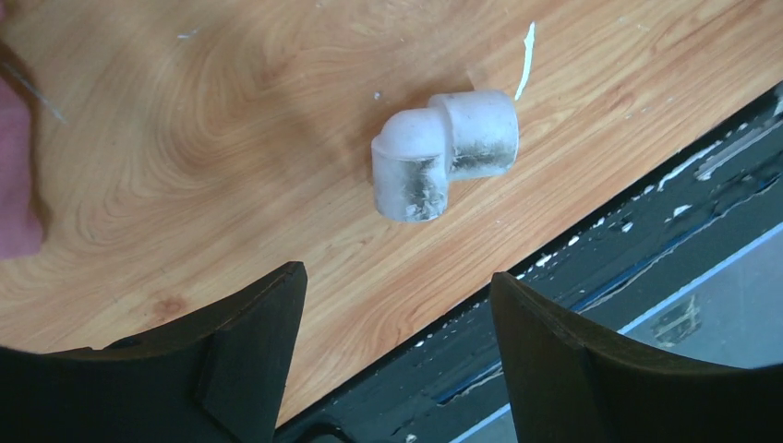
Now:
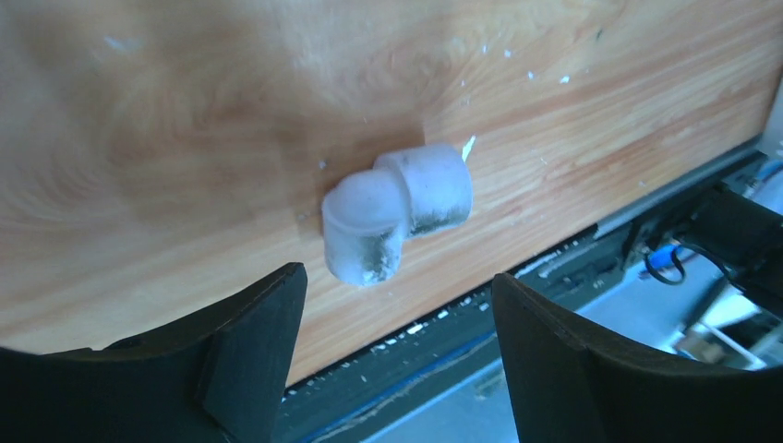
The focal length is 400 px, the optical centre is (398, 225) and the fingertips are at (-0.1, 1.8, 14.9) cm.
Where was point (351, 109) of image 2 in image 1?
[384, 33]
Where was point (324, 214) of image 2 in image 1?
[372, 145]
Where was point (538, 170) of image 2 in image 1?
[640, 41]
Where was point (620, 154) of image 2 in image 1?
out of view
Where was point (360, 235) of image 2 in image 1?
[402, 159]
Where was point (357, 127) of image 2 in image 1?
[398, 50]
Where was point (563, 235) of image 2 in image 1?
[718, 118]
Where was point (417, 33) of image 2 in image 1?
out of view
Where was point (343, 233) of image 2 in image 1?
[387, 159]
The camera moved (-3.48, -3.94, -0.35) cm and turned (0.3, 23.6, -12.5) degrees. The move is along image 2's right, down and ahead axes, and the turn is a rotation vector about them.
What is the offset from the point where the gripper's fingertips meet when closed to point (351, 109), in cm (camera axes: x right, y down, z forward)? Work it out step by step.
In image 1: (384, 33)
Lens distortion: small
Without the rotation = (384, 33) rotated by (-0.3, -23.6, 12.5) degrees = (256, 3)
Parallax in y = 3 − 109 = -106 px
Pixels from centre = 3 − 225 = -222 px
Depth = (focal length × move down − pixels from centre × move ahead) / parallax = (400 × (-3.94) − (-222) × (-0.35)) / (-106) = (-1576 − 77.7) / (-106) = -1653.7 / (-106) = 15.6 cm
Right of the camera = (x − centre x) × depth / focal length = (351 − 398) × 15.6 / 400 = -1.8 cm
Down from the camera = (y − centre y) × depth / focal length = (109 − 225) × 15.6 / 400 = -4.5 cm
Offset = (right, down, depth) − fingertips = (-1.8, -4.5, 15.6) − (-0.1, 1.8, 14.9) = (-1.7, -6.3, 0.7) cm
Between the fingers? no
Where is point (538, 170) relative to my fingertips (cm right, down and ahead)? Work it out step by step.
In image 1: (640, 41)
Lens distortion: small
Without the rotation = (640, 41) rotated by (-0.3, -23.6, 12.5) degrees = (479, 103)
Parallax in y = 103 − 170 = -67 px
Pixels from centre = 103 − 225 = -122 px
Depth = (focal length × move down − pixels from centre × move ahead) / parallax = (400 × (-3.94) − (-122) × (-0.35)) / (-67) = (-1576 − 42.7) / (-67) = -1618.7 / (-67) = 24.2 cm
Right of the camera = (x − centre x) × depth / focal length = (538 − 398) × 24.2 / 400 = 8.5 cm
Down from the camera = (y − centre y) × depth / focal length = (170 − 225) × 24.2 / 400 = -3.3 cm
Offset = (right, down, depth) − fingertips = (8.5, -3.3, 24.2) − (-0.1, 1.8, 14.9) = (8.6, -5.1, 9.3) cm
Between the fingers? no
